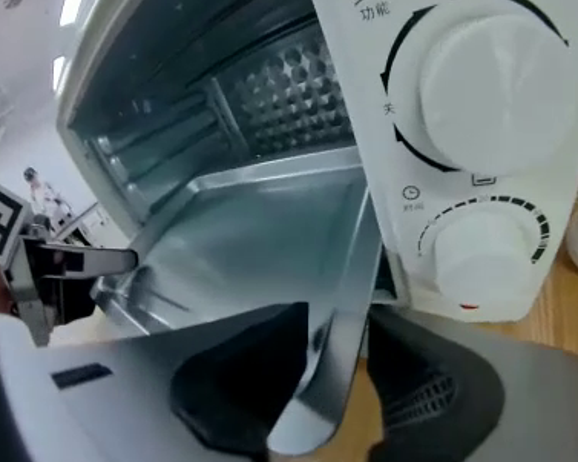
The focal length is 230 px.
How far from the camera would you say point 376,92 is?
0.179 feet

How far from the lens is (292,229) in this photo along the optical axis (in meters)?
0.182

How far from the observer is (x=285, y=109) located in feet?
1.105

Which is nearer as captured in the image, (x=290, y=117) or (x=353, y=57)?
(x=353, y=57)

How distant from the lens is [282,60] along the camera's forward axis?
0.282 metres

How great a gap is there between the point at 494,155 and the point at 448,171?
0.060ft

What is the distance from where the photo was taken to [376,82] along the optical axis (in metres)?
0.052

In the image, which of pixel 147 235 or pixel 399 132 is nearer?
pixel 399 132

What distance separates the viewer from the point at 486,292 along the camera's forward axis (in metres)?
0.067

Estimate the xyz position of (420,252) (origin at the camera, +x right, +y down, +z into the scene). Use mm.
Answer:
(55, 11, 88)

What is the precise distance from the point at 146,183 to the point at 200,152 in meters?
0.105

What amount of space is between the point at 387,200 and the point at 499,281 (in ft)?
0.174

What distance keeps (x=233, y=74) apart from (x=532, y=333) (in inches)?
18.75

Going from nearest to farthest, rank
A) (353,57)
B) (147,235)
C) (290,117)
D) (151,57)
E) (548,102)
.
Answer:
1. (548,102)
2. (353,57)
3. (151,57)
4. (147,235)
5. (290,117)

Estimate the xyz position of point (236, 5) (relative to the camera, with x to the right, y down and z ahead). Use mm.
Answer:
(-41, -138, 107)

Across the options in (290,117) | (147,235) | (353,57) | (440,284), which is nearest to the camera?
(353,57)

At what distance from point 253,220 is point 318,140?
0.645 ft

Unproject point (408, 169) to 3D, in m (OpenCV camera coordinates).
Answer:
(0.038, -0.019, 0.066)

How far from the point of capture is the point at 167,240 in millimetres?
283

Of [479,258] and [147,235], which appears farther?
[147,235]

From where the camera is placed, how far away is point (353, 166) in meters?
0.193

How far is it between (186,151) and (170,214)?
0.103 metres

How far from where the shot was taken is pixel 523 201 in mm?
51
